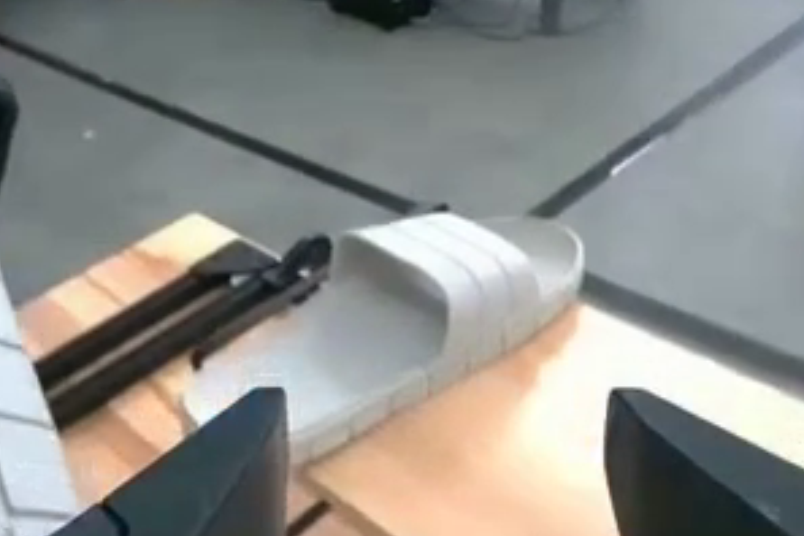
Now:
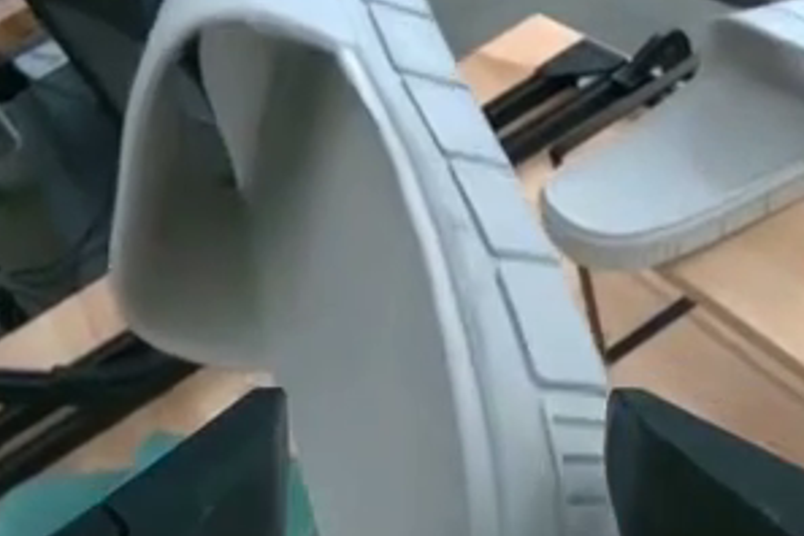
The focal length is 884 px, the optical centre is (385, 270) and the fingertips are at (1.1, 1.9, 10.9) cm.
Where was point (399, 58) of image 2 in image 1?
out of view
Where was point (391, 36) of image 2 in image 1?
out of view
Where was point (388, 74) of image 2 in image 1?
out of view
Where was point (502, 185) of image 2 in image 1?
[37, 442]
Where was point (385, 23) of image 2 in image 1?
out of view
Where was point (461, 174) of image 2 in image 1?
out of view
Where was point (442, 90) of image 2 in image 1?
out of view
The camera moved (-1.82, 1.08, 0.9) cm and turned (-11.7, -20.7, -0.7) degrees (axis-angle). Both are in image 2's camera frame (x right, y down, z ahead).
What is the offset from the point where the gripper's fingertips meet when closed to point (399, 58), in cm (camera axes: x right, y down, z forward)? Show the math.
In image 1: out of view, so can't triangulate
Estimated depth: about 16.9 cm
Right of the camera = (x - centre x) * depth / focal length = (399 - 385) * 16.9 / 884 = 0.3 cm
Down from the camera = (y - centre y) * depth / focal length = (58 - 270) * 16.9 / 884 = -4.1 cm
Offset = (right, down, depth) - fingertips = (0.3, -4.1, 16.9) - (1.1, 1.9, 10.9) = (-0.8, -6.0, 6.0) cm
Between the fingers? no
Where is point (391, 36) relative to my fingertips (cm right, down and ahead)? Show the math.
In image 1: out of view, so can't triangulate
Estimated depth: about 17.3 cm
Right of the camera = (x - centre x) * depth / focal length = (391 - 385) * 17.3 / 884 = 0.1 cm
Down from the camera = (y - centre y) * depth / focal length = (36 - 270) * 17.3 / 884 = -4.6 cm
Offset = (right, down, depth) - fingertips = (0.1, -4.6, 17.3) - (1.1, 1.9, 10.9) = (-1.0, -6.5, 6.4) cm
Between the fingers? no
